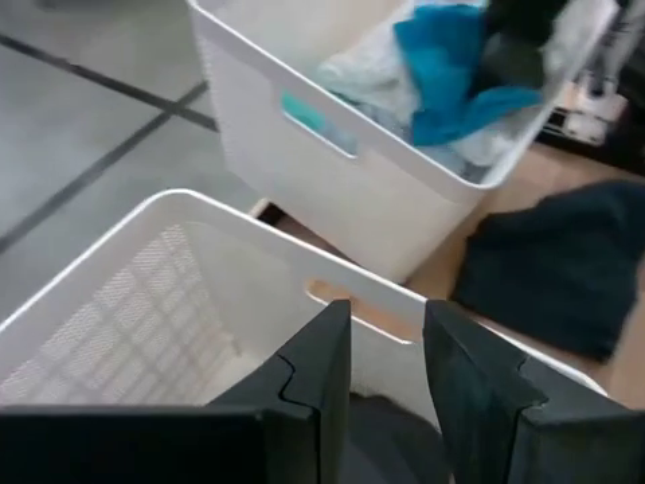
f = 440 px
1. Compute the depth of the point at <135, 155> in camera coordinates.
Depth: 203.4 cm.
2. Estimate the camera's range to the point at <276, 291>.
Depth: 32.3 cm.
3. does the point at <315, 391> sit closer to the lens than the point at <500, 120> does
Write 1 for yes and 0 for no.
1
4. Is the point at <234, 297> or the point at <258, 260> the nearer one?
Looks like the point at <258, 260>.
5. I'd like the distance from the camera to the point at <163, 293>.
33.4 cm, roughly.
